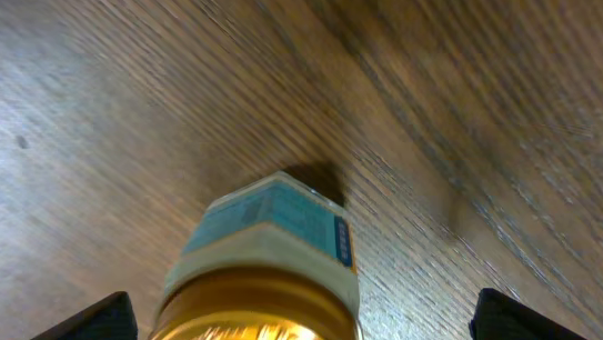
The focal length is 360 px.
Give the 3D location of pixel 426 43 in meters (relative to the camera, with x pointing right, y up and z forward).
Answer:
(0.031, 0.031, 0.089)

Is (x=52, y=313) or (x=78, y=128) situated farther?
(x=52, y=313)

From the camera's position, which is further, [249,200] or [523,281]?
[523,281]

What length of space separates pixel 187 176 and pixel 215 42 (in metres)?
0.038

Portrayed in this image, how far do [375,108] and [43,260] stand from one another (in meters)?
0.117

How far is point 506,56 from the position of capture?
0.089 meters

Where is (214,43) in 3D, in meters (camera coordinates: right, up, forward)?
(-0.022, 0.032, 0.092)

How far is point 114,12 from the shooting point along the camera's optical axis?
9.1 centimetres

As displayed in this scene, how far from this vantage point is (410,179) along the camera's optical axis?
102 mm

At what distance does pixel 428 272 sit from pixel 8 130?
0.131m

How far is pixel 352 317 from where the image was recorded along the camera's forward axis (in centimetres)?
6.8

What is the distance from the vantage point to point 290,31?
0.296 ft

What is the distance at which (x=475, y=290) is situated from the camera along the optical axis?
0.372 feet

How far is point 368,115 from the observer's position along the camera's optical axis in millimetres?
96

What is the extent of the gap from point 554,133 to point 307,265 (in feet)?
0.253

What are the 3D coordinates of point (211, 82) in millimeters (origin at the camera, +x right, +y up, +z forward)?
(-24, 23, 96)

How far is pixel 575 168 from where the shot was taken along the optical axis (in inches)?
3.86

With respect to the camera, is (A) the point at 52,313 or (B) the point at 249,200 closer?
(B) the point at 249,200

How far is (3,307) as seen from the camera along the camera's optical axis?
0.417 ft

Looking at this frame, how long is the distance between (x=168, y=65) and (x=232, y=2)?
2.3 cm

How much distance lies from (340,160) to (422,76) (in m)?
0.030
